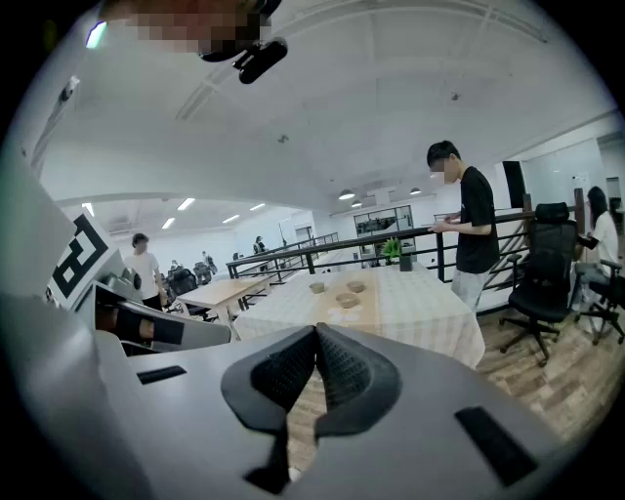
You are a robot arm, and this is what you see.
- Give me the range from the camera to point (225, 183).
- 233 centimeters.
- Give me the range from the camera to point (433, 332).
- 46 centimeters.
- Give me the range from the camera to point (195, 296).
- 154 centimeters.
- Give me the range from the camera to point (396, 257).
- 99 centimeters.
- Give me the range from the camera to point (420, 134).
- 266 centimeters.
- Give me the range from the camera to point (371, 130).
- 280 centimeters.
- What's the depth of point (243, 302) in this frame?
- Point (243, 302) sits about 234 centimeters away.
